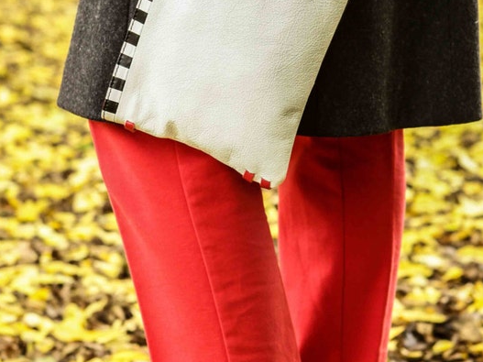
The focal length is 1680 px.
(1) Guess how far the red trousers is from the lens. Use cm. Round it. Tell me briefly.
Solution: From the viewpoint of this photo, the red trousers is 166 cm away.
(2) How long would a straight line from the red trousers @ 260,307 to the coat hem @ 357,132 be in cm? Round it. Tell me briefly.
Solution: The distance separating the red trousers @ 260,307 and the coat hem @ 357,132 is roughly 21 cm.
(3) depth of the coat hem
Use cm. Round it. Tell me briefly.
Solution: The z-distance from the camera to the coat hem is 172 cm.
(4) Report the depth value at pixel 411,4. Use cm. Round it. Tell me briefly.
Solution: From the lens, pixel 411,4 is about 180 cm away.
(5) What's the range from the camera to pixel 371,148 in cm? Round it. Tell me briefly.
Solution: The distance from the camera to pixel 371,148 is 183 cm.
